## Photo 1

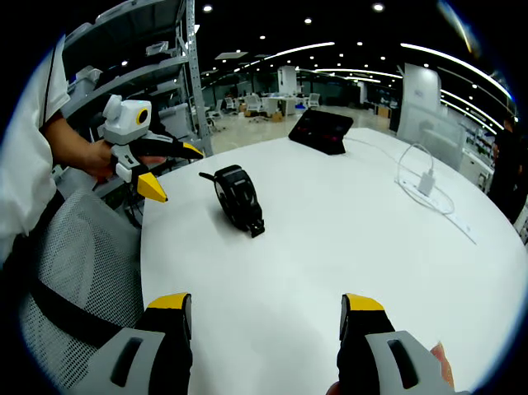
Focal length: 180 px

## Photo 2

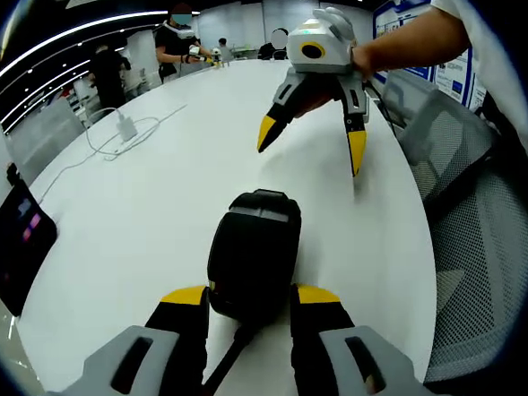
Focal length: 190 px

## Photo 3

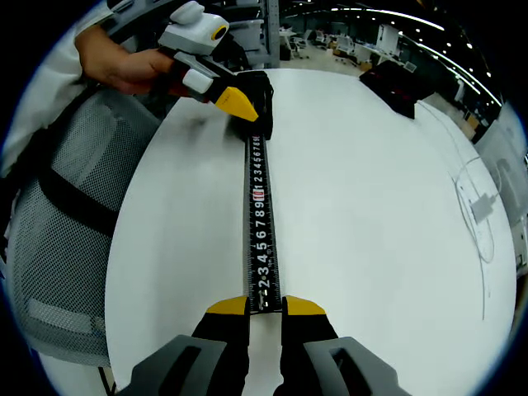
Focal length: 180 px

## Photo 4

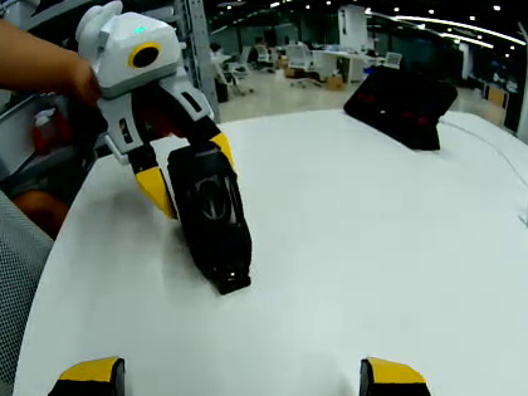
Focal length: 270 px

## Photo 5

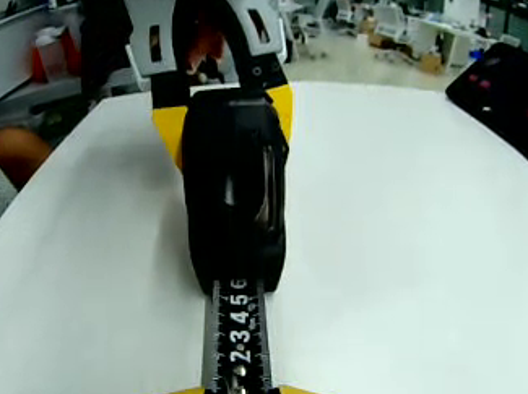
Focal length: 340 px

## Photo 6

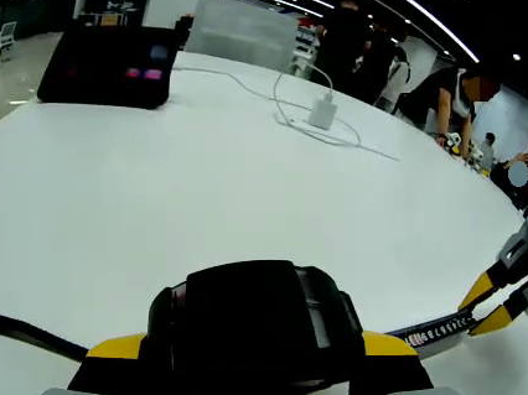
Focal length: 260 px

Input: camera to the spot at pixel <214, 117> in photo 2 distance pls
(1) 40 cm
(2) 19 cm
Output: 1
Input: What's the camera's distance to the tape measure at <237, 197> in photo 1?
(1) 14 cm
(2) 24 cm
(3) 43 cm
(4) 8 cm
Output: 2
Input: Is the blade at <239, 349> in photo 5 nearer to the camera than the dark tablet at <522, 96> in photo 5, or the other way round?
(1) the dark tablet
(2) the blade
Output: 2
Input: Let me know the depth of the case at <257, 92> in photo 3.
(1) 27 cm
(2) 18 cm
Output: 2
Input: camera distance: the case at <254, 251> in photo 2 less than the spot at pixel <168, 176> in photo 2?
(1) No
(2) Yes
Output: 2
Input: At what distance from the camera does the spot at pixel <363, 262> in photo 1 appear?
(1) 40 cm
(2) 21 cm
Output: 2
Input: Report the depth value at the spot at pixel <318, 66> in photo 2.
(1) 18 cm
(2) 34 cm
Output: 1
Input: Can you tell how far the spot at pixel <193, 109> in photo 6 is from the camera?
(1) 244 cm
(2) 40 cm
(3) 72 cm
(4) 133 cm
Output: 2
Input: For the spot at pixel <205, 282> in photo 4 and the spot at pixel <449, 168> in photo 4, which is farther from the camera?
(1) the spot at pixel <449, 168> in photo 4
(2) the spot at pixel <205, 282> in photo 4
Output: 1
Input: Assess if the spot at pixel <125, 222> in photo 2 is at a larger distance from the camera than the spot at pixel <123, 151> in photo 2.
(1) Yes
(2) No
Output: 2
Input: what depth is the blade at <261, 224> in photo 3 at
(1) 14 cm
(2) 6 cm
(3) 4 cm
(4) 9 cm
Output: 1
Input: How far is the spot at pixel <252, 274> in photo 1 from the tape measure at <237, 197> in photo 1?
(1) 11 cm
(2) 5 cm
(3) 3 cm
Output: 1
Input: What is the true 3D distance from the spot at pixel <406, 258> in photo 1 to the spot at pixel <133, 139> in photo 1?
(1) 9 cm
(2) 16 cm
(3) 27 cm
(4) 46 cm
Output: 4
